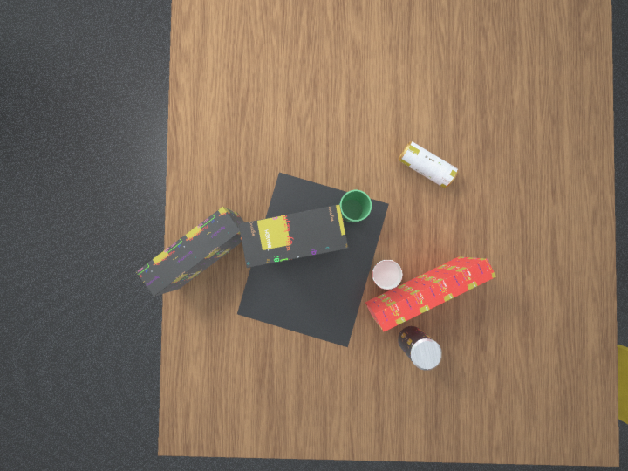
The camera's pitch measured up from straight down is 2 degrees.
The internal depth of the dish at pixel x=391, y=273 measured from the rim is 2cm.
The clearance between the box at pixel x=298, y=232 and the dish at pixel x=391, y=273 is 9cm.
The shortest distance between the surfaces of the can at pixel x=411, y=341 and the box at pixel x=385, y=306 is 6cm.
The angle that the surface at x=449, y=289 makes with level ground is 0 degrees.
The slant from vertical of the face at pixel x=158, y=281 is 90 degrees.
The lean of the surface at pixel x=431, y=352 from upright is 90 degrees.
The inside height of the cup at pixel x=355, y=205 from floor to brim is 9cm.
